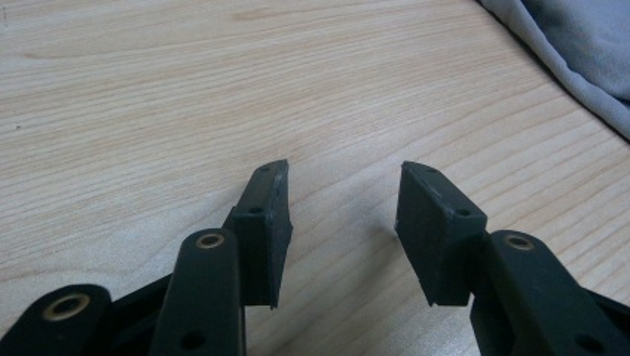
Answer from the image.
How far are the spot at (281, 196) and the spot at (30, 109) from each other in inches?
4.5 in.
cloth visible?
Yep.
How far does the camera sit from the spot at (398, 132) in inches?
5.4 in.
